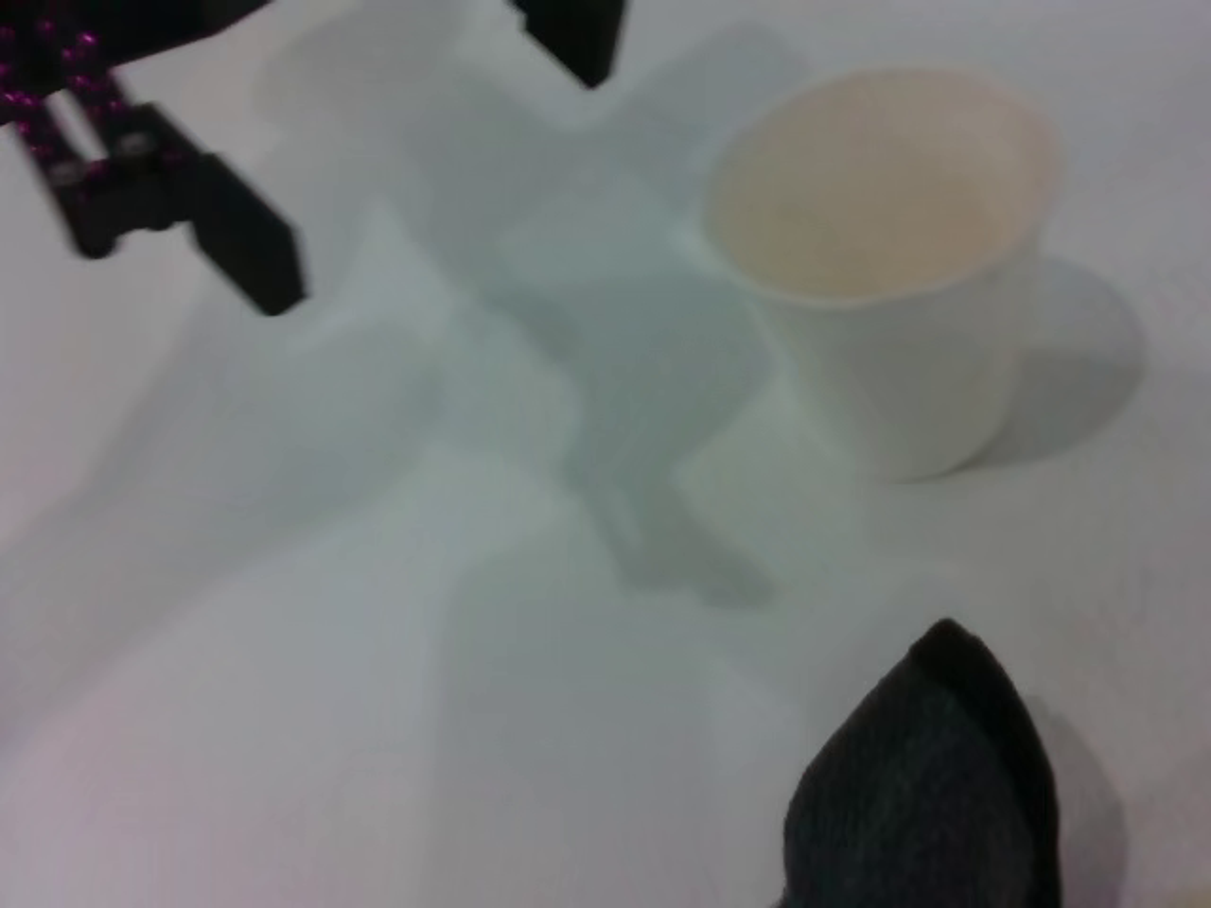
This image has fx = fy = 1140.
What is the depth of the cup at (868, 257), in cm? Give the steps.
True span ≈ 10.0 cm
Opposite edges: (828, 453), (908, 68)
Apparent span = √((908 − 828)² + (453 − 68)²) = 393 px
Depth = focal length × true span / apparent span = 1140 × 10.0 / 393 = 29.0 cm
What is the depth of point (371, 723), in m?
0.31
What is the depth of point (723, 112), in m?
0.40
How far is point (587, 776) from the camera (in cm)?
28.3
